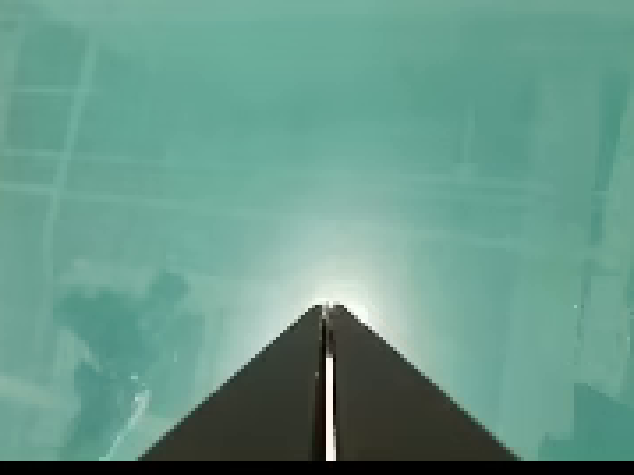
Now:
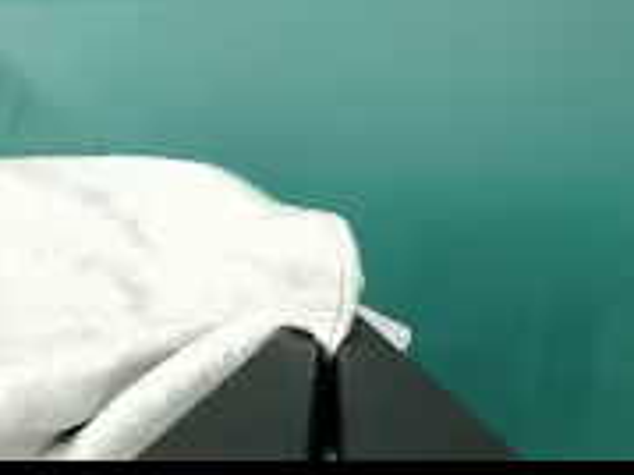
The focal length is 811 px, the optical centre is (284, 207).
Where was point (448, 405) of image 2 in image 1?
on the gripper
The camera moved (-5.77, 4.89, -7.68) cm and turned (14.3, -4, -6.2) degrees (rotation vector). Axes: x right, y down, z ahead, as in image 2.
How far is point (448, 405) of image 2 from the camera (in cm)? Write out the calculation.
In image 1: it moves with the camera, so can't triangulate
Depth ≈ 11.7 cm
